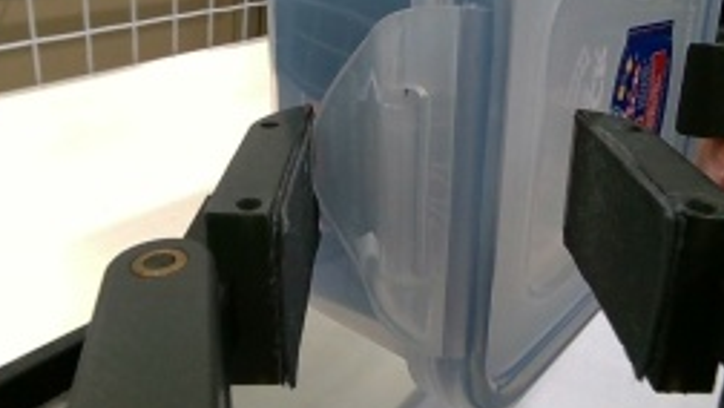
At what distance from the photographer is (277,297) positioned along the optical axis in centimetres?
7.9

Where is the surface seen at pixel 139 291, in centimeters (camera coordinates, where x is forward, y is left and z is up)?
(6.7, 2.3, -0.9)

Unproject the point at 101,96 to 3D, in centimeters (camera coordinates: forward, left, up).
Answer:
(31.0, 12.9, 5.4)

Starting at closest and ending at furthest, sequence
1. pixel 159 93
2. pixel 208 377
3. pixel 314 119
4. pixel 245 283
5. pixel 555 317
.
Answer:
pixel 208 377, pixel 245 283, pixel 314 119, pixel 555 317, pixel 159 93

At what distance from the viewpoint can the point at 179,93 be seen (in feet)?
1.076

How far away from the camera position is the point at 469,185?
0.097 meters

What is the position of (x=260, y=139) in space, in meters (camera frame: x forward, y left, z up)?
(0.097, 0.016, 0.010)

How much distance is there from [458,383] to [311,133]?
0.178 ft

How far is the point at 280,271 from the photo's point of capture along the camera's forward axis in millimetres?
79

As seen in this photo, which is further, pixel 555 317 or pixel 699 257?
pixel 555 317

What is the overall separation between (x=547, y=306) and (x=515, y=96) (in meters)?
0.069

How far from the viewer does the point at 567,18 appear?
109 millimetres

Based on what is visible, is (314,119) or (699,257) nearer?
(699,257)

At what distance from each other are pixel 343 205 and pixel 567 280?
0.070 metres

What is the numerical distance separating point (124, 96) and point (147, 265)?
0.268 metres

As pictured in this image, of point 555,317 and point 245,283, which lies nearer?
point 245,283

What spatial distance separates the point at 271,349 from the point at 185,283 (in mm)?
18

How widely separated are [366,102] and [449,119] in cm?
1.6

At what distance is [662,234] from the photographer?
7.2 cm

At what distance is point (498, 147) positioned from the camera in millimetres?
96

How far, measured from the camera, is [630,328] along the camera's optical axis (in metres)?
0.084

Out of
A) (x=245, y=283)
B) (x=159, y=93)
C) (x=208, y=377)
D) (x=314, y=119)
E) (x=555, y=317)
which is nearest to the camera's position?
(x=208, y=377)

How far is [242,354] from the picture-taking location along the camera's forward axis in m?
0.082
